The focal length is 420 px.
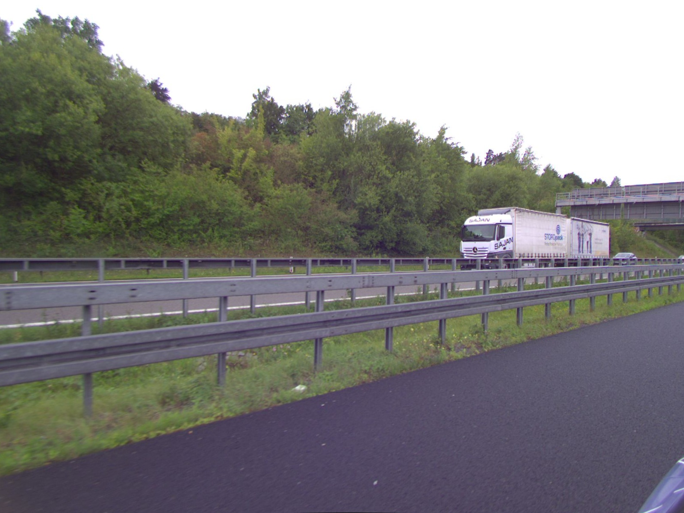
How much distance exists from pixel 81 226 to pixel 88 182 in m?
2.51

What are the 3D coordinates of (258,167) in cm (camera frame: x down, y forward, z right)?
(-709, 3505, -688)

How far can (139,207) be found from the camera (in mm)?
24220

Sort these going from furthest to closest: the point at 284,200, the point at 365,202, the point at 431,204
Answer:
1. the point at 431,204
2. the point at 365,202
3. the point at 284,200

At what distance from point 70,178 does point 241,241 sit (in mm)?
11067

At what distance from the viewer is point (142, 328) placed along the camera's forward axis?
716 centimetres

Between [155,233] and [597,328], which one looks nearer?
[597,328]

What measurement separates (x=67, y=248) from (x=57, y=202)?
3.89 meters

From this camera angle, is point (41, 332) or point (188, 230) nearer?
point (41, 332)

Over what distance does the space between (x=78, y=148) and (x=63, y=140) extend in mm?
769

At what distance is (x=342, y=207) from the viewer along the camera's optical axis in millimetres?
34548

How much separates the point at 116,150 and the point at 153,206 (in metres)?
7.44

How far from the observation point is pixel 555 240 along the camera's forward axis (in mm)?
29304

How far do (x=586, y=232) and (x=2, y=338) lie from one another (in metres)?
36.1

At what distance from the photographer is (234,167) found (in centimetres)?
3263

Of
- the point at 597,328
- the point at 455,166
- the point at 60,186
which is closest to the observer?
the point at 597,328

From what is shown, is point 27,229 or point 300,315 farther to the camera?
point 27,229

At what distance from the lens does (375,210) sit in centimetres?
3338

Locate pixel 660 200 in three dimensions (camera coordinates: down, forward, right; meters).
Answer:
(-5.59, 43.19, 32.99)

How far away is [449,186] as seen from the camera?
44915 millimetres

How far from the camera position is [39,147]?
72.8 ft

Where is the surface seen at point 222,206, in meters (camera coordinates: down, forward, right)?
(-3.15, 27.78, -7.77)

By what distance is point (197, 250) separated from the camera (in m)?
25.6
